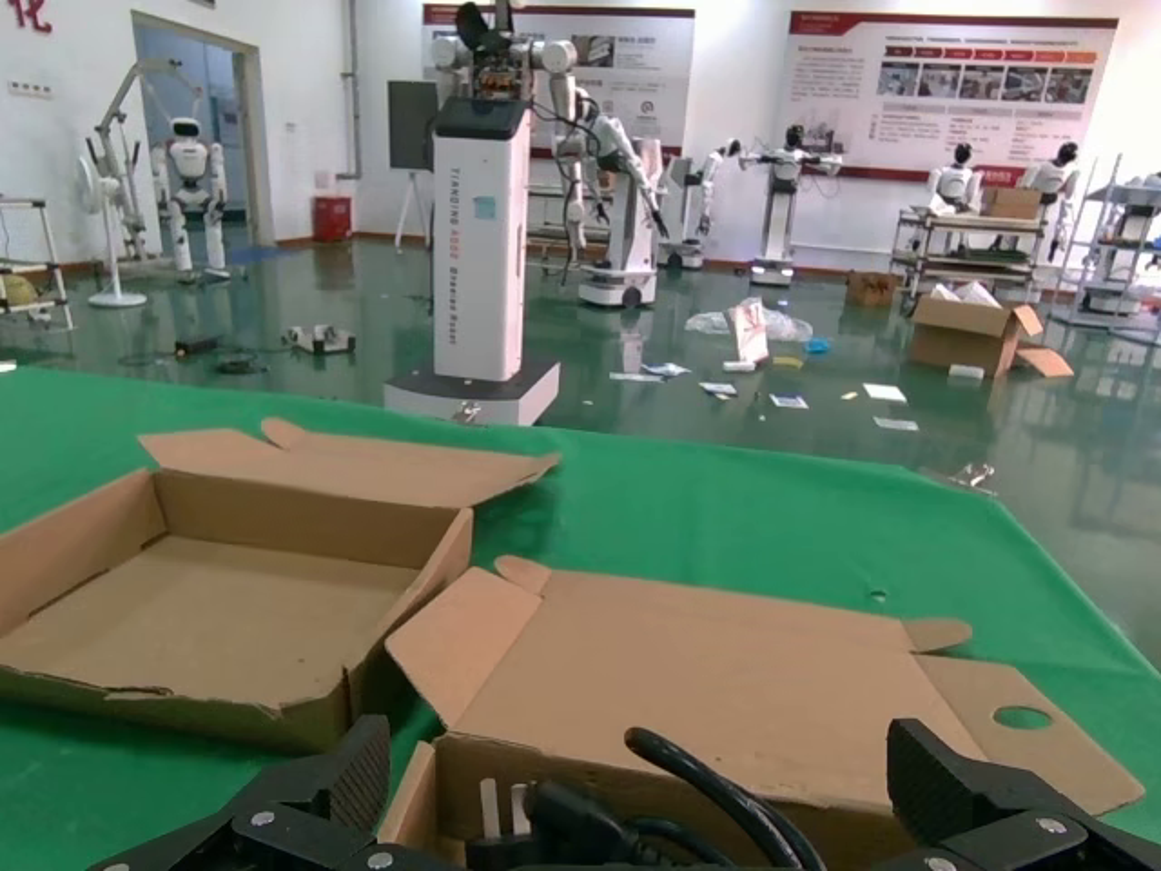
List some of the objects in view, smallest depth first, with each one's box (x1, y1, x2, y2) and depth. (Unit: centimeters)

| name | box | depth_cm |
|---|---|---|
| black power cable | [628, 817, 735, 867] | 27.3 |
| open brown cardboard box | [379, 557, 1143, 869] | 35.4 |
| open brown cardboard box | [0, 421, 557, 749] | 47.3 |
| white humanoid robot | [385, 0, 584, 425] | 231.9 |
| open brown cardboard box | [911, 296, 1074, 377] | 434.2 |
| clear plastic bag | [684, 308, 813, 343] | 493.3 |
| white humanoid robot | [557, 89, 668, 308] | 509.1 |
| white standing fan | [76, 156, 147, 308] | 512.1 |
| white humanoid robot | [151, 118, 230, 283] | 529.2 |
| white humanoid robot | [992, 142, 1079, 259] | 552.6 |
| white mobile robot | [927, 143, 981, 212] | 573.7 |
| wall poster | [780, 11, 1117, 185] | 595.5 |
| white humanoid robot | [740, 125, 842, 287] | 633.9 |
| white humanoid robot | [660, 140, 742, 270] | 636.0 |
| red box | [312, 196, 352, 241] | 726.4 |

